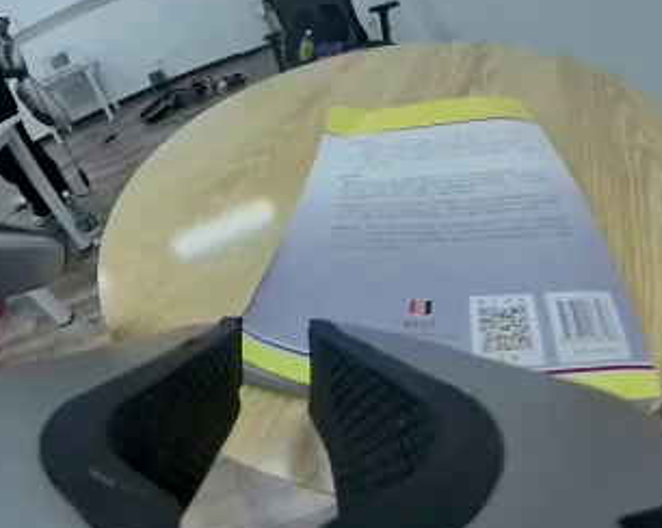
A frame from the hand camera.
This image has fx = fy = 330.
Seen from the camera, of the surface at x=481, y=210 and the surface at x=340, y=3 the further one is the surface at x=340, y=3.
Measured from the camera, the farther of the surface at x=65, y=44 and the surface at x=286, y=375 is the surface at x=65, y=44.
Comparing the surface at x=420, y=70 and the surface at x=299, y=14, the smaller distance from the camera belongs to the surface at x=420, y=70.
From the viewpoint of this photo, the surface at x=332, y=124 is 280mm away.
